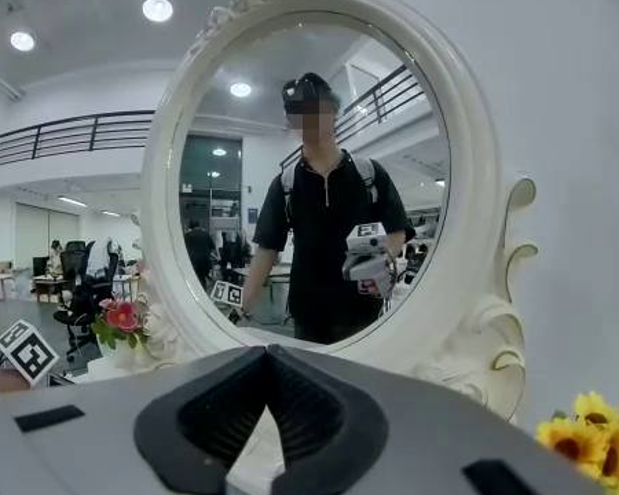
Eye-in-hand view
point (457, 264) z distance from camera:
19.0 cm
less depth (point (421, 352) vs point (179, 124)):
point (421, 352)
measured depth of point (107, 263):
153.3 cm
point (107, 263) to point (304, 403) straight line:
251.6 cm
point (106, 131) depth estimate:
228.5 cm
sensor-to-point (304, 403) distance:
7.5 cm
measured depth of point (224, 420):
6.6 cm
